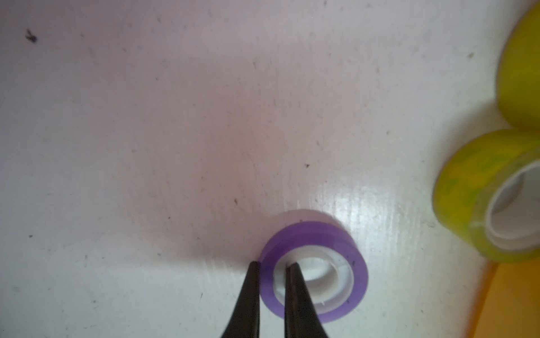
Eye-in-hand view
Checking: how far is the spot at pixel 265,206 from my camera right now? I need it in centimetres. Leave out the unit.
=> 8.8
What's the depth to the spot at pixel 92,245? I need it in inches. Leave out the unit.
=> 3.8
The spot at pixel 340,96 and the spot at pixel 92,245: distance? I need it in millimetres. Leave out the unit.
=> 135
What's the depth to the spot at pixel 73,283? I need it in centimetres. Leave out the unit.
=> 10.3
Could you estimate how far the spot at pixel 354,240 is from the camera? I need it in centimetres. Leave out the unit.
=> 9.3
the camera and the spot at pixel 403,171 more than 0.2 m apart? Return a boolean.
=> false
